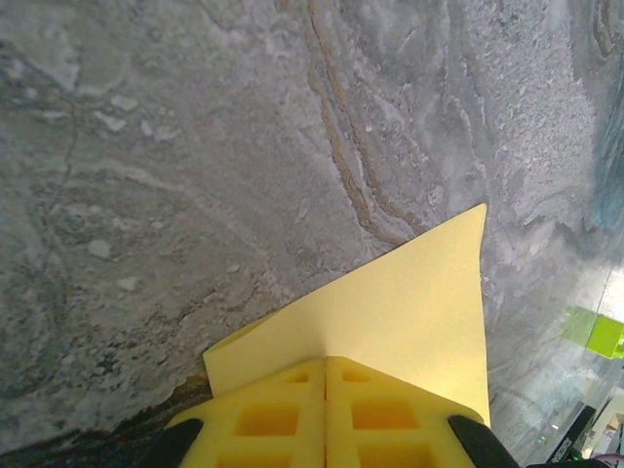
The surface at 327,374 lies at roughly 79 millimeters from the camera.
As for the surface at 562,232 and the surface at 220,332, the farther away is the surface at 562,232.
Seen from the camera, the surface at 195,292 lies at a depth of 64 millimeters.
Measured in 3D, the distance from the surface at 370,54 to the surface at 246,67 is 28 millimeters.
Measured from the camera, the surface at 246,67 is 58 millimeters away.
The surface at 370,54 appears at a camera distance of 73 millimeters.
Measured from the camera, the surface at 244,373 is 76 millimeters away.
